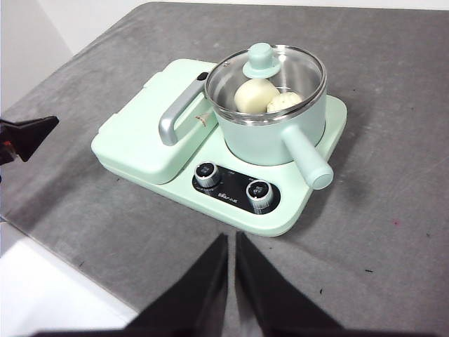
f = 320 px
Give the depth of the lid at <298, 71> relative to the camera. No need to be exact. 44 centimeters.
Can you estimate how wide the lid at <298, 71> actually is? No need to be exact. 10 centimeters.
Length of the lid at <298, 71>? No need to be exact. 15 centimeters.
